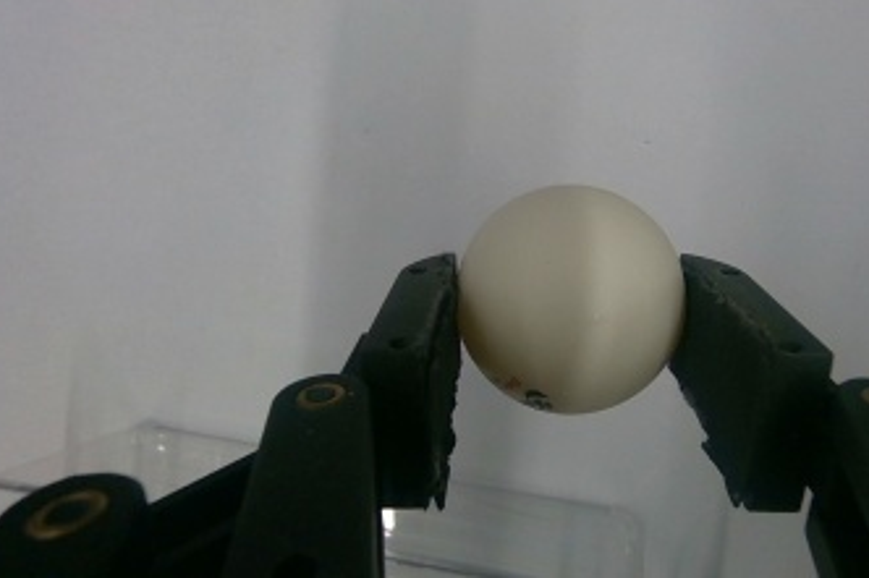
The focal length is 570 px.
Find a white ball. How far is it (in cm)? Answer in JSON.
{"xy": [569, 299], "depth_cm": 7.7}
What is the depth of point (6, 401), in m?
0.309
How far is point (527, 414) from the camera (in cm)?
25.5
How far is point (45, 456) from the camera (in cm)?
30.5
